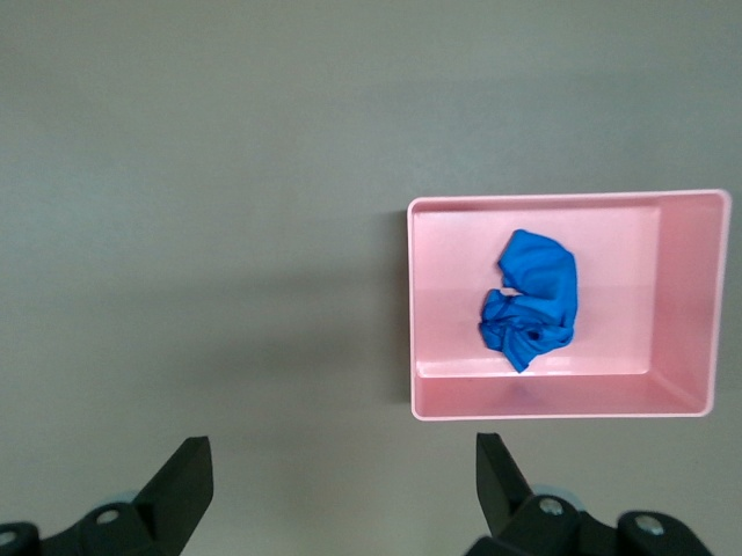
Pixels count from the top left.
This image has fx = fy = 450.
Q1. From the viewpoint of the camera, is the pink bin at (650, 249) to the right or left of the cloth at (526, 324)?
A1. right

Q2. Is the cloth at (526, 324) slimmer than 2in?
A2. no

